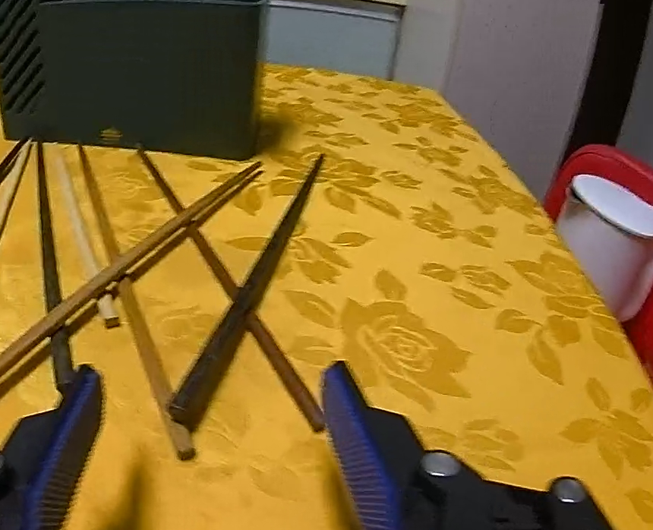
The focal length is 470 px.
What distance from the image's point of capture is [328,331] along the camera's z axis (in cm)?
20.5

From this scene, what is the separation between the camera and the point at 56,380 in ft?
0.485

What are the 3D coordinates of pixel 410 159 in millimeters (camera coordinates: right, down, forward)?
(72, -85, 378)

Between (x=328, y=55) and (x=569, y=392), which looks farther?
(x=328, y=55)

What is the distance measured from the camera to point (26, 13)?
0.242 metres

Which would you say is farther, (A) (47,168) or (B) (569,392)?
(A) (47,168)

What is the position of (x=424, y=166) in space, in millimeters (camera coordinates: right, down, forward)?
(81, -78, 370)

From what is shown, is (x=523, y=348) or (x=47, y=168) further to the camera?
(x=47, y=168)

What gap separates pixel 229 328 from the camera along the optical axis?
18.7 cm

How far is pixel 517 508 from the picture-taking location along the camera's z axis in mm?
75

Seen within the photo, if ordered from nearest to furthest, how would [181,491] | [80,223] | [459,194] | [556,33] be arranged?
[181,491], [80,223], [459,194], [556,33]

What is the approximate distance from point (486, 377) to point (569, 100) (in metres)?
0.836

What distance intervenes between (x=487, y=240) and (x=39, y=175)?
29.9 cm

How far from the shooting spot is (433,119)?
479 mm

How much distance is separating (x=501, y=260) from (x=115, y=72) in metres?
0.283

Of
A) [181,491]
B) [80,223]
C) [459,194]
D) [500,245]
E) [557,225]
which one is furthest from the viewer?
[557,225]

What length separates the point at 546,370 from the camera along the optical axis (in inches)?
8.30

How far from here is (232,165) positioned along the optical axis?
0.315m

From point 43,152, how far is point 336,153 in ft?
0.740

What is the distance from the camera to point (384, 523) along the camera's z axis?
72 mm

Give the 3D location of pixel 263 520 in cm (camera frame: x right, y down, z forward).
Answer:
(-1.6, 8.1, 13.2)

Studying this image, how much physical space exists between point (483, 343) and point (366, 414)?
0.140m

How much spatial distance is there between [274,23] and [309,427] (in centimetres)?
94.8
